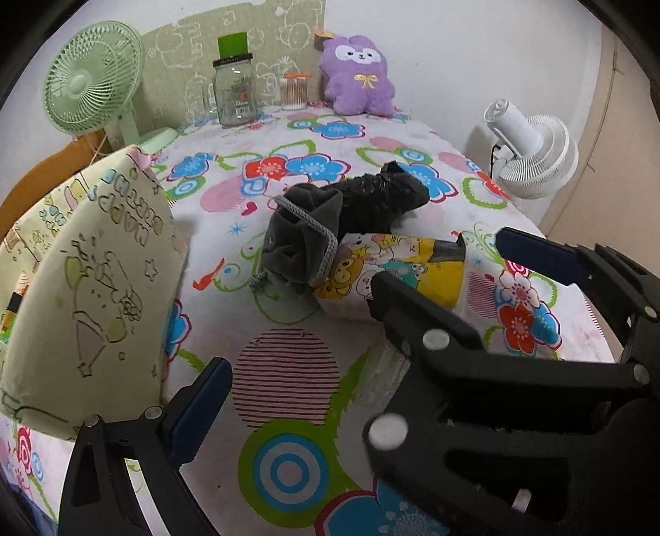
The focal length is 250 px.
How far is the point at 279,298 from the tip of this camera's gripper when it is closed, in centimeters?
5.0

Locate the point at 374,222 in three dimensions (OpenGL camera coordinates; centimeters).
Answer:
(2.8, 4.4, -16.2)

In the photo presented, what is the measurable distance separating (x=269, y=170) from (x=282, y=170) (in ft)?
0.052

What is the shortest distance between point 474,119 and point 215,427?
0.880 metres

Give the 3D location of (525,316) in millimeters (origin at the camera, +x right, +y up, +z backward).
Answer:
(143, -21, -148)

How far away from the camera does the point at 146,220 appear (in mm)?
115

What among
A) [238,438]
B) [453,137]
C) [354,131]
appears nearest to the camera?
[238,438]

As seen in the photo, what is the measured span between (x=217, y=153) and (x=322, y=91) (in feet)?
1.122

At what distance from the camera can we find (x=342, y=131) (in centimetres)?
33.2

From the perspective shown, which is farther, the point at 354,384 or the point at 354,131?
the point at 354,131

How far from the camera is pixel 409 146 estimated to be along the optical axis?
0.307 m

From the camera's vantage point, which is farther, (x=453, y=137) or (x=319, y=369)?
(x=453, y=137)

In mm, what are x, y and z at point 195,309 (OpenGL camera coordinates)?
(-90, -14, -149)

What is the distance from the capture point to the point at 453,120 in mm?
554

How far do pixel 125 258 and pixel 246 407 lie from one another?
0.098 m

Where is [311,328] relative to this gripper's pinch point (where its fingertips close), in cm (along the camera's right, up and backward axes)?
(-1.2, 1.2, -1.3)

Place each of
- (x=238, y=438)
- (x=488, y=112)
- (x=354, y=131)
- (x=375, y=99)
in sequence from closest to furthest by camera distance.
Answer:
(x=238, y=438) → (x=354, y=131) → (x=375, y=99) → (x=488, y=112)

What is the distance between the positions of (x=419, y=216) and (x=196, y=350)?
0.200 meters

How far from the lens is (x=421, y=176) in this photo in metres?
0.252

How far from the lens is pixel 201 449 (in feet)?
0.325

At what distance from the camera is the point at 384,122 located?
37.3 cm

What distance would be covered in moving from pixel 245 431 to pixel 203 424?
40 mm

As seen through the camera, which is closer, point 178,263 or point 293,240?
point 293,240

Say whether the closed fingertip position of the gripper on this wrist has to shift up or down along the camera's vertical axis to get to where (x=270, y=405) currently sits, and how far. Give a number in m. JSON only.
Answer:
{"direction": "down", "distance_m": 0.025}

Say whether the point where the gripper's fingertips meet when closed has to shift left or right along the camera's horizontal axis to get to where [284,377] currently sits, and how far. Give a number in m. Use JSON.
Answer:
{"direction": "left", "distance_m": 0.025}

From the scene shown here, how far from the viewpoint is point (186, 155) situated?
0.306m

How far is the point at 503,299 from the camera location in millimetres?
156
